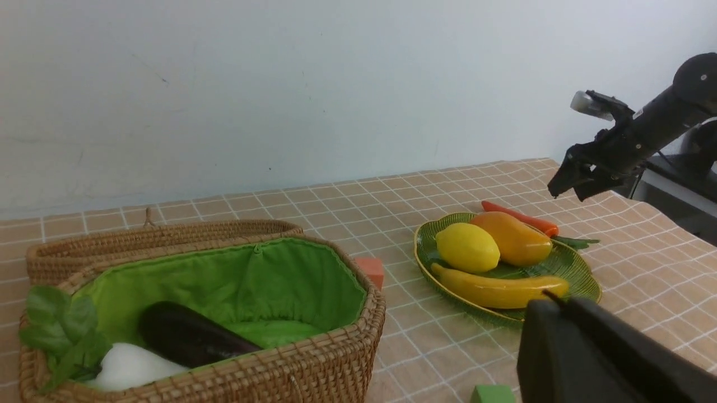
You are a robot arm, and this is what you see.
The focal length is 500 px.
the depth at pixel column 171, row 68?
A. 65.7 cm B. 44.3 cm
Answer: A
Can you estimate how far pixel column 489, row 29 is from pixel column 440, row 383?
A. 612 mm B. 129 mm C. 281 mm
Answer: A
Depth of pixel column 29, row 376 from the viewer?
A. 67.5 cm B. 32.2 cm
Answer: B
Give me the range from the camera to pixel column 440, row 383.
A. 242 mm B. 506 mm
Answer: B
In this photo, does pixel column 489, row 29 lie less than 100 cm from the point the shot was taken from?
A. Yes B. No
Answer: A
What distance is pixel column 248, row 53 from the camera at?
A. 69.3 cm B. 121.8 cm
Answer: A
